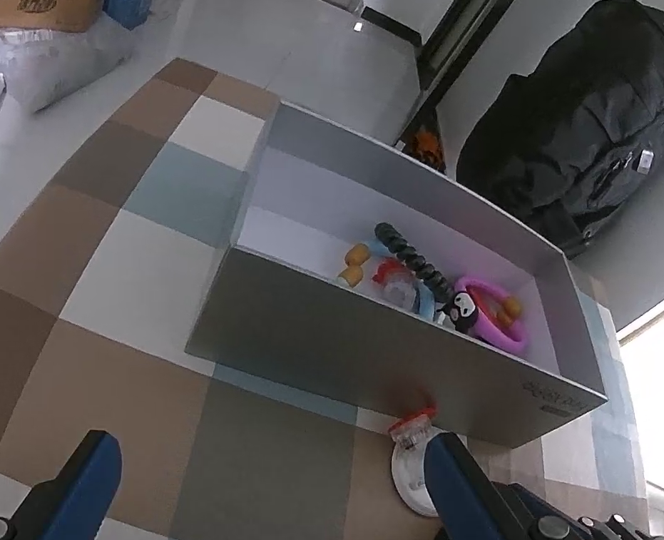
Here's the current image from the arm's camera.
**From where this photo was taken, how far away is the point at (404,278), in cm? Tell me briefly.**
From where the picture was taken, the point at (404,278) is about 22.0 centimetres away.

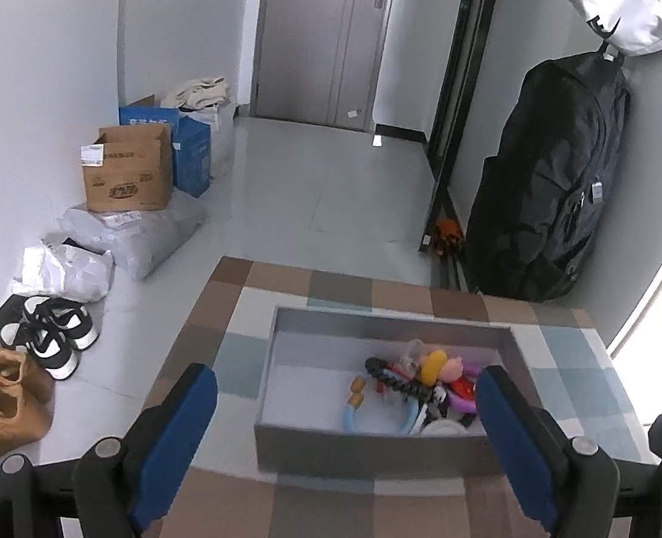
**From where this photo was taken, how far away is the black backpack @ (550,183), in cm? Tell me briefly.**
From where the picture was taken, the black backpack @ (550,183) is about 46.0 centimetres away.

